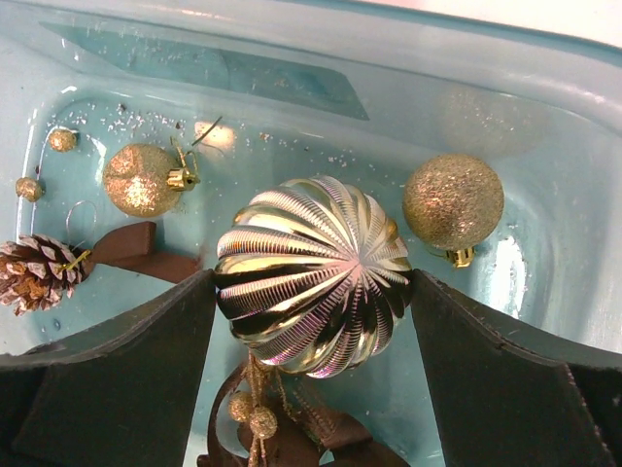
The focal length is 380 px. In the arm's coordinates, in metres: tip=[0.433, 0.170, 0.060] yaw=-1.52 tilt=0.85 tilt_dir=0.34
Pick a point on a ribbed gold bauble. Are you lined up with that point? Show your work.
Ribbed gold bauble: pixel (311, 275)
Going straight down, the gripper lands at: (312, 279)
Error right in the picture ≈ 0.009 m
Error up in the picture ≈ 0.007 m
Picture right, in the arm's axes = (cos(yaw), sin(yaw)) = (cos(-1.52), sin(-1.52)) = (0.051, -0.999)
Picture up, in the arm's axes = (-sin(yaw), cos(yaw)) = (0.999, 0.051)
Move = error right × picture right + error up × picture up = 0.009 × (0.051, -0.999) + 0.007 × (0.999, 0.051) = (0.007, -0.009) m
Goal = tip + move = (0.433, 0.170) + (0.007, -0.009) = (0.440, 0.161) m
Length of the move = √(0.007² + (-0.009)²) = 0.011 m
Lined up (within 0.02 m)? 0.011 < 0.02, so yes
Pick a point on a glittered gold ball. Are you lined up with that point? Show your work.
Glittered gold ball: pixel (454, 203)
Going straight down, the gripper lands at: (312, 279)
Error right in the picture ≈ 0.052 m
Error up in the picture ≈ 0.028 m
Picture right, in the arm's axes = (cos(yaw), sin(yaw)) = (cos(-1.52), sin(-1.52)) = (0.051, -0.999)
Picture up, in the arm's axes = (-sin(yaw), cos(yaw)) = (0.999, 0.051)
Move = error right × picture right + error up × picture up = 0.052 × (0.051, -0.999) + 0.028 × (0.999, 0.051) = (0.031, -0.051) m
Goal = tip + move = (0.433, 0.170) + (0.031, -0.051) = (0.464, 0.119) m
Length of the move = √(0.031² + (-0.051)²) = 0.060 m
Lined up (within 0.02 m)? 0.060 ≥ 0.02, so no
